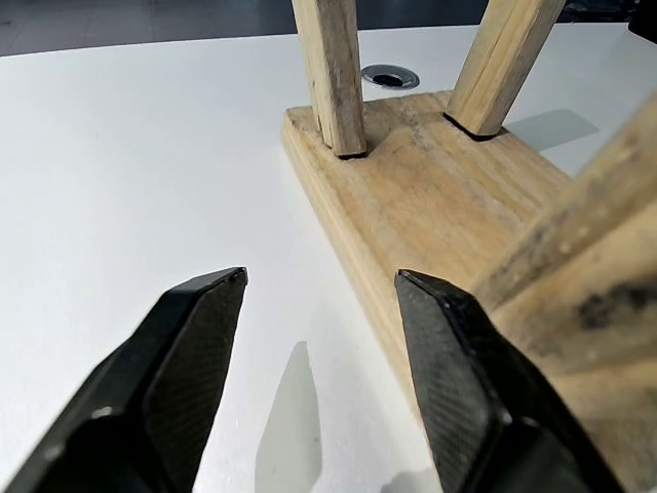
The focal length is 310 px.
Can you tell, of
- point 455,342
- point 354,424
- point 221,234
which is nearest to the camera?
point 455,342

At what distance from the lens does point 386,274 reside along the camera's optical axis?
0.141 m

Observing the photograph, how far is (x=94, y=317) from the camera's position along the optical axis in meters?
0.137

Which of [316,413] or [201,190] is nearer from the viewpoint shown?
[316,413]

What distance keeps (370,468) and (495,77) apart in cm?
23.1

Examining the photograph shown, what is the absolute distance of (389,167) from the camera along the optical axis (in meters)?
0.190

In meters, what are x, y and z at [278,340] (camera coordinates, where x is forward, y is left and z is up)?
(0.137, 0.023, -0.034)

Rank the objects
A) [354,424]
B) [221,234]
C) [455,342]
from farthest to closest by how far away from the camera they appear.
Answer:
[221,234], [354,424], [455,342]

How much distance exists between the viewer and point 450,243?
0.514 ft

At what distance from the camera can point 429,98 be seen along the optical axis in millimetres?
248

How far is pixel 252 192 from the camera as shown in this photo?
0.641 ft

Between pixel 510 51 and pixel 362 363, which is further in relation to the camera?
pixel 510 51

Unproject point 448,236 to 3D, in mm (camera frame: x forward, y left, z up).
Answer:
(160, -61, 14)

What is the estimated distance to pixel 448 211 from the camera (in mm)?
171

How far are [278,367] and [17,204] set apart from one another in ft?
0.588

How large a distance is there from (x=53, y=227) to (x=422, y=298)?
0.194 meters

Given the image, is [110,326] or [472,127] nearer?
[110,326]

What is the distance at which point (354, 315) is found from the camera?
0.147m

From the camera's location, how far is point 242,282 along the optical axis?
9.9 cm

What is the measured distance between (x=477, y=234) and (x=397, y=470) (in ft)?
0.379

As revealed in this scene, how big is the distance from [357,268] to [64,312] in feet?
0.436

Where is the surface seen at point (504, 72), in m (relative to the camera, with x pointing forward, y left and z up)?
(0.195, -0.109, 0.120)
